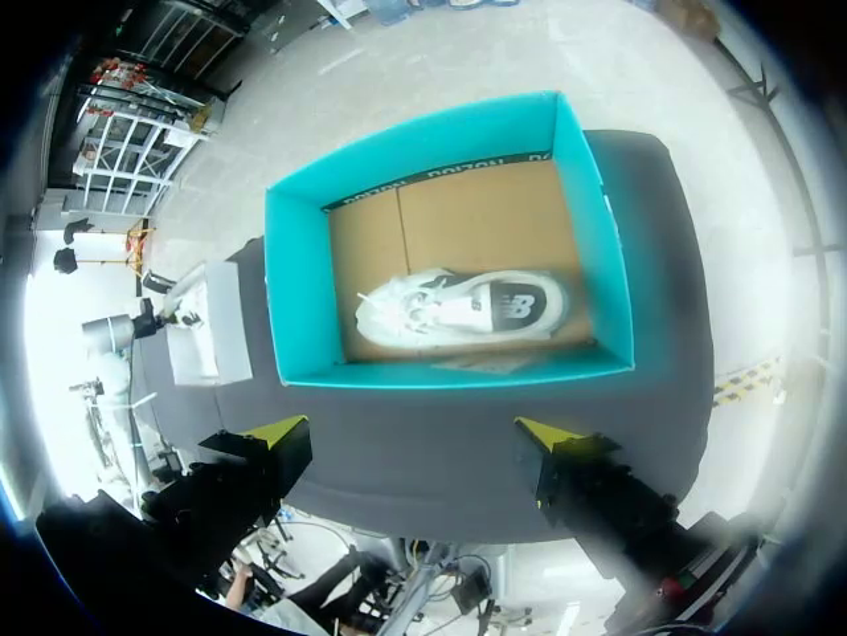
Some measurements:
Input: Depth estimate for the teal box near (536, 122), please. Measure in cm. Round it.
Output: 25 cm.
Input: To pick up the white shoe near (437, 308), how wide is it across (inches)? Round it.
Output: 3 in.
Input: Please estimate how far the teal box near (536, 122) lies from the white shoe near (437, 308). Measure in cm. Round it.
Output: 26 cm.
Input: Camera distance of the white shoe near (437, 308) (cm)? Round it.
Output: 32 cm.
